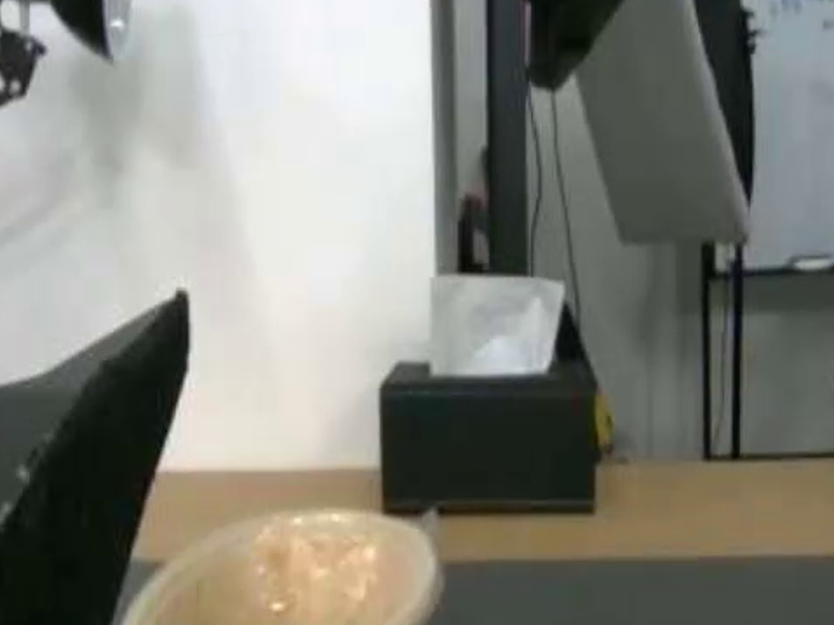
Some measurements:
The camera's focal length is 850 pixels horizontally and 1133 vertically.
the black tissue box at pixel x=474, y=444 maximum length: 0.195 metres
